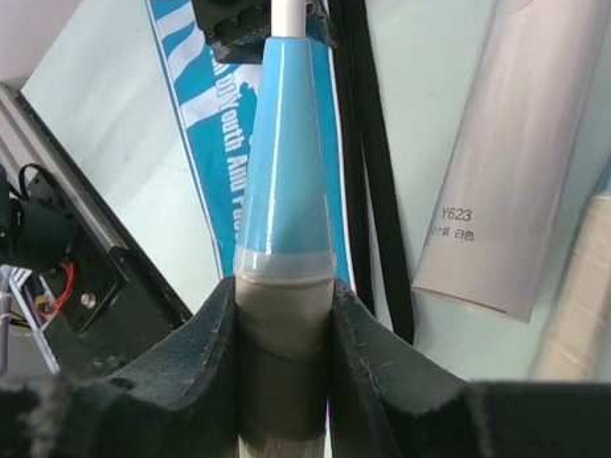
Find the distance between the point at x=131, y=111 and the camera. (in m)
0.529
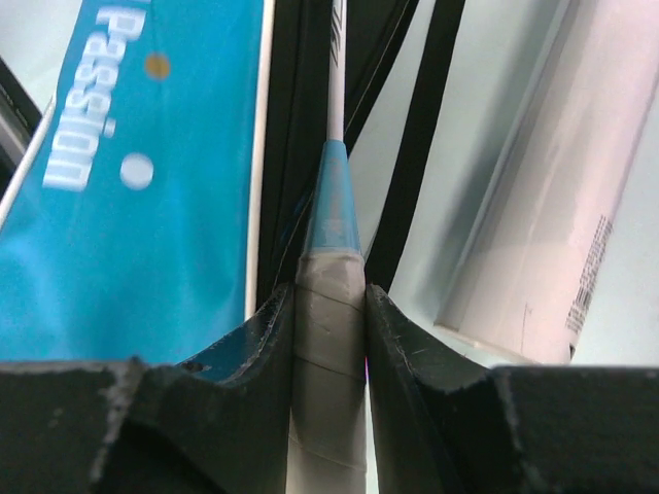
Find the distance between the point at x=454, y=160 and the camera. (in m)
0.250
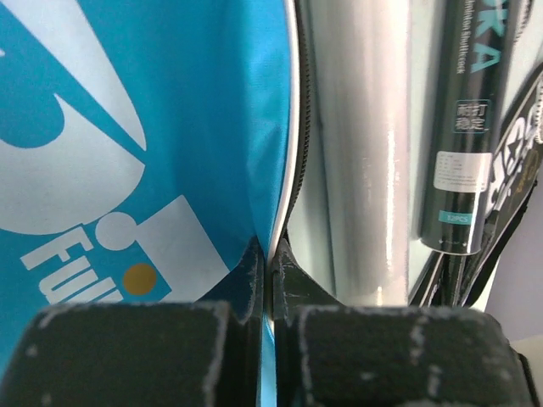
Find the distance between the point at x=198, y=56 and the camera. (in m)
0.154
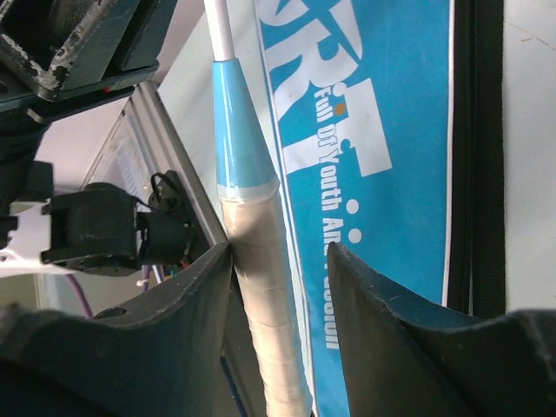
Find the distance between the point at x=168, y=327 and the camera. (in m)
0.069
